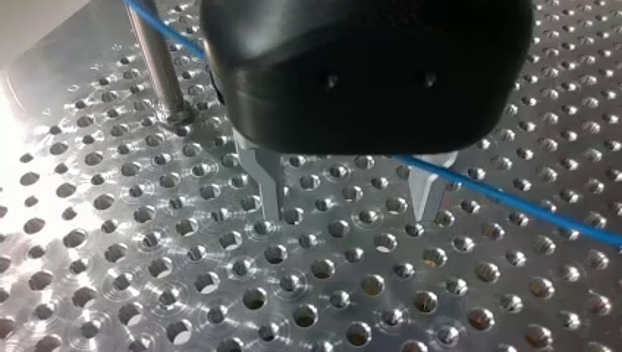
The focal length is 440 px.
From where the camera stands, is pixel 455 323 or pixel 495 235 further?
pixel 495 235

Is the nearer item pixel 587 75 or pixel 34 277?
pixel 34 277

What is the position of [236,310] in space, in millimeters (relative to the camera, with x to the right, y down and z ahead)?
(-29, 45, 165)

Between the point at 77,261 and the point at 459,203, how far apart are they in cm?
16.0

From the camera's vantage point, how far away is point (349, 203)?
0.195 m

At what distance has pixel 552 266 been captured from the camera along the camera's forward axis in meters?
0.176

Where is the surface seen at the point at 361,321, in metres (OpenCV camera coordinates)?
(0.017, 0.048, 0.162)

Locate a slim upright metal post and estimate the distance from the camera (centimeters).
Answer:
[157,62], 20.1 centimeters

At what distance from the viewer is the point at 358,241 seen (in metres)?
0.184

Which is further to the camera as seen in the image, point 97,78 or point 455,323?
point 97,78

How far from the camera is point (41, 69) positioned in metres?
0.254

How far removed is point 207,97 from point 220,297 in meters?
0.116

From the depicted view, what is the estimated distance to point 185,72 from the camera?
0.252m

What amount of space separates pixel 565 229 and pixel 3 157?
0.256 meters

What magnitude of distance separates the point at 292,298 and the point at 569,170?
0.141 metres

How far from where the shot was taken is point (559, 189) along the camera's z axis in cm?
20.0

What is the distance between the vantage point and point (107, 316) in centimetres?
16.4

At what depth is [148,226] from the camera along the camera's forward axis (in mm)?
188
